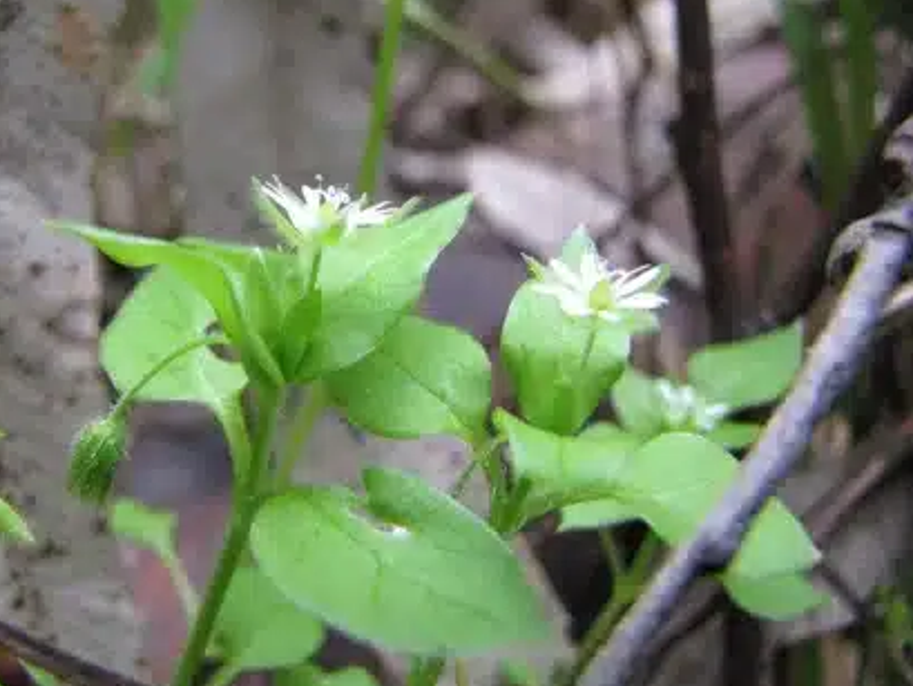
distance from the green stem at (231, 541) to the surface at (61, 363) is roughly 44 mm
Seen from the camera, the green stem at (231, 541) lies at a depth of 138 mm.
The camera is separated from the hairy flower bud at (97, 459) by 138 mm.
Depth-wise, the surface at (61, 363) exceeds the green leaf at (398, 566) by 52 mm.
Straight-line distance, the surface at (327, 322) to the green leaf at (398, 566): 18 mm.
Taking depth into account, the hairy flower bud at (97, 459) and the surface at (693, 410) are 54 mm apart.
